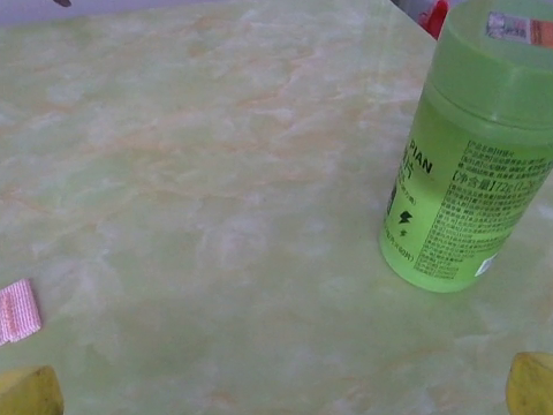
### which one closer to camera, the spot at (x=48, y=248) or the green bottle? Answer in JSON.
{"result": "green bottle"}

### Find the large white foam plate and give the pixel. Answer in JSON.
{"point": null}

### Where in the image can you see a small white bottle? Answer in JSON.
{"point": null}

